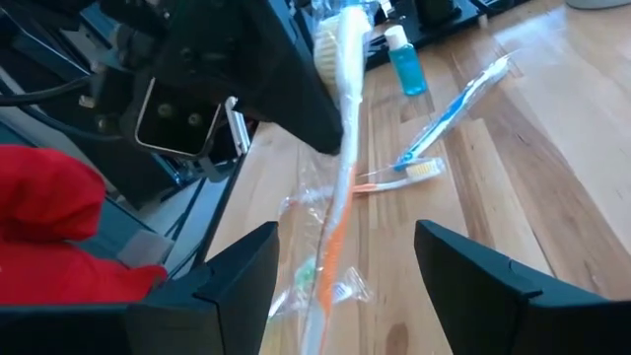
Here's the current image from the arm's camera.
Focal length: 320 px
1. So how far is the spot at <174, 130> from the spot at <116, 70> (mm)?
About 40 mm
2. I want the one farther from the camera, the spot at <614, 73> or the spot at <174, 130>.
The spot at <614, 73>
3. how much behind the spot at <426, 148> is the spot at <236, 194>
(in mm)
About 132 mm
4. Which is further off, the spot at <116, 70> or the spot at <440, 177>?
The spot at <440, 177>
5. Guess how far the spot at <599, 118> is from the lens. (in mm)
About 269 mm
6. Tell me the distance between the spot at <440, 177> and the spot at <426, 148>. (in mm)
About 48 mm
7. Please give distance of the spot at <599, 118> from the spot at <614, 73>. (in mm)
About 62 mm
